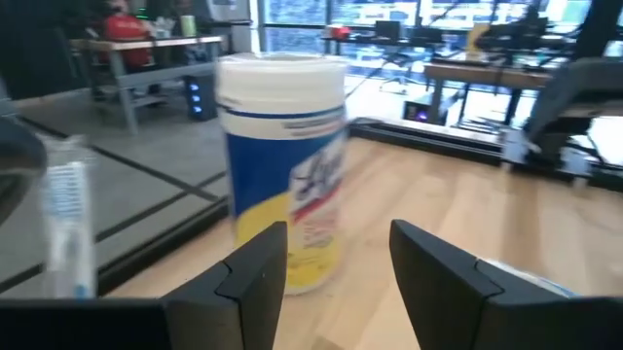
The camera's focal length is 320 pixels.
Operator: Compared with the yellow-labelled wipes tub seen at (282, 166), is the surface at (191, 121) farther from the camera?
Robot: Yep
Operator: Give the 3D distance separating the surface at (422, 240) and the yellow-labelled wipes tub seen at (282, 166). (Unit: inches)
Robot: 6.4 inches
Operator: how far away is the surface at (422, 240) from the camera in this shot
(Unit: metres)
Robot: 0.087 metres
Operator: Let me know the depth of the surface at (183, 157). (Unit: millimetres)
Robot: 2765 millimetres
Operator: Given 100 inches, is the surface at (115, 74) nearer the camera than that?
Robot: Nope
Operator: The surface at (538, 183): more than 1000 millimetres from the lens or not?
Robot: Nope
